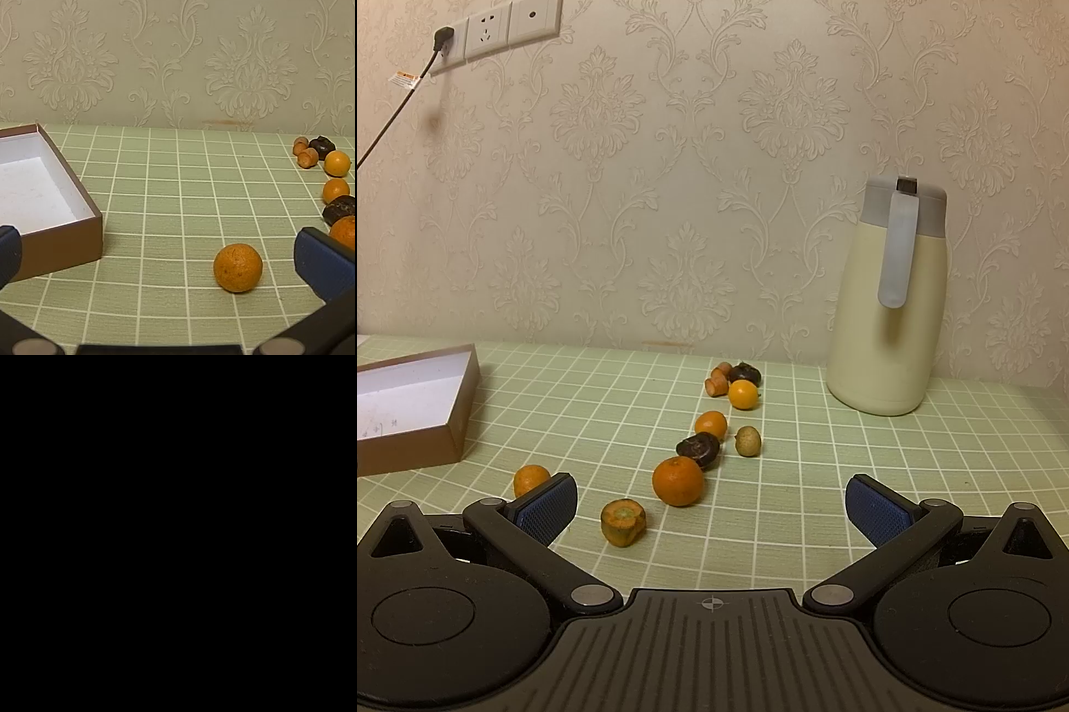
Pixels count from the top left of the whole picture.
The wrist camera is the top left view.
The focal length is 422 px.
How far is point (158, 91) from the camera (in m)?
0.614
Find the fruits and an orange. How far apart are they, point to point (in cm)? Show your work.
Fruits: at (343, 188), depth: about 42.9 cm
Orange: at (238, 267), depth: about 30.6 cm
Gap across the image: about 14.6 cm
Depth gap = 42.9 - 30.6 = 12.3 cm
Straight-line distance = sqrt(gap across the image^2 + depth gap^2) = sqrt(14.6^2 + 12.3^2) = 19.1 cm
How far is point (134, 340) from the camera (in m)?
0.271
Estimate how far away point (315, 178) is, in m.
0.499
